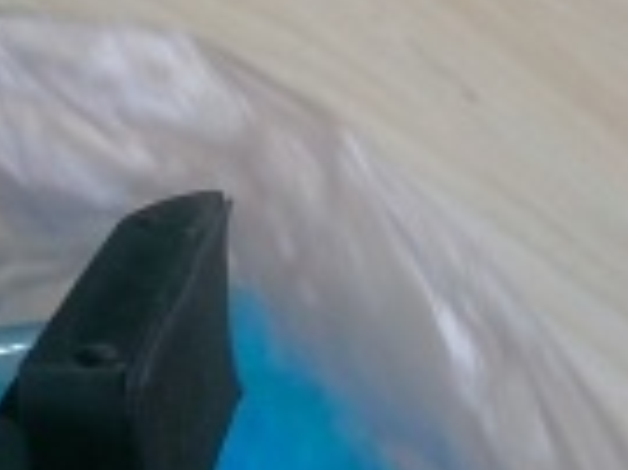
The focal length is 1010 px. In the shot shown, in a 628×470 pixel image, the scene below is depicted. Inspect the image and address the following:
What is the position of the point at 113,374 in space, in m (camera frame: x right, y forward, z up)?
(-0.014, 0.072, -0.010)

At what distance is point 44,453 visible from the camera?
73 millimetres

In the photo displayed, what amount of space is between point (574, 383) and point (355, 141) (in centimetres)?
10.1

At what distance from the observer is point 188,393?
0.283 ft

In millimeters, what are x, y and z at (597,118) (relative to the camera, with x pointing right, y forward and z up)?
(88, 307, 36)

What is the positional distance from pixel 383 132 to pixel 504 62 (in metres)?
0.05

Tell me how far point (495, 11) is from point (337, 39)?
5.4 centimetres

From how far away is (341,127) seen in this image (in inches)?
12.49

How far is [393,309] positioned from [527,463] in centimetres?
5.5

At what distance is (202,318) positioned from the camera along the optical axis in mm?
92

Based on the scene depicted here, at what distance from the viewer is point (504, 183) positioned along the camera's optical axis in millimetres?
301

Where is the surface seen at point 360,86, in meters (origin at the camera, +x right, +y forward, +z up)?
(0.016, 0.327, 0.048)

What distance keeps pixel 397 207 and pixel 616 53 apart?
0.301ft

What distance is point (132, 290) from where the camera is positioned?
85mm

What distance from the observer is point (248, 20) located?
347 mm

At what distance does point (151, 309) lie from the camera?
0.08m

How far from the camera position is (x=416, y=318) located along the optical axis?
275mm
